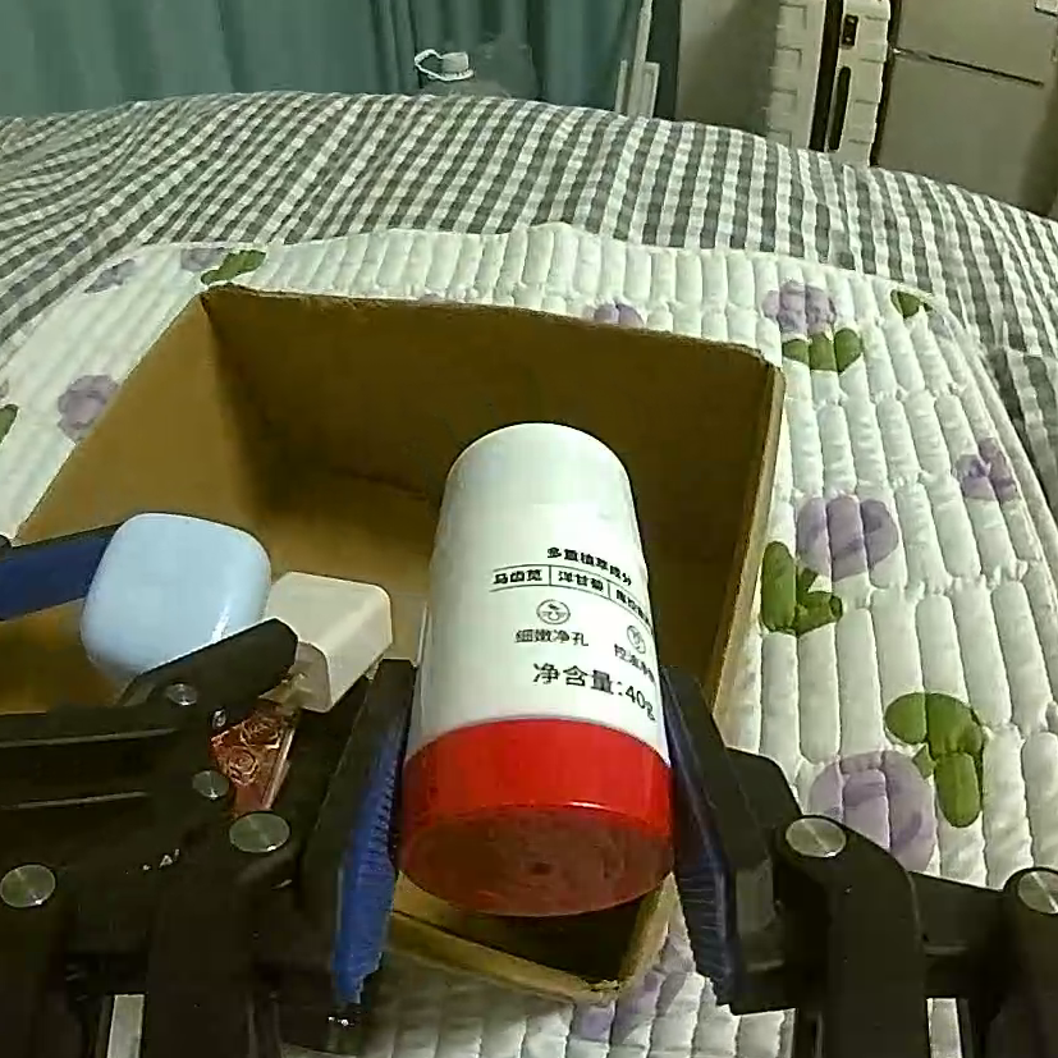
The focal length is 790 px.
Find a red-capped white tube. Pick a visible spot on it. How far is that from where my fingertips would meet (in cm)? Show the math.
Where the fingertips would meet: pixel (542, 698), depth ~ 12.9 cm
Red-capped white tube: pixel (540, 768), depth ~ 9.0 cm
Ahead = object depth - fingertip depth = 9.0 - 12.9 = -3.9 cm
Right of the fingertips ~ 0.0 cm
Down from the fingertips ~ -0.2 cm
Total distance = sqrt(ahead**2 + right**2 + down**2) = sqrt((-3.9)**2 + 0.0**2 + (-0.2)**2) = 3.9 cm
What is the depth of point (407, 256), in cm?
46.1
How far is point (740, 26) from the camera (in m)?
1.88
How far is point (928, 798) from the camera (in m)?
0.21
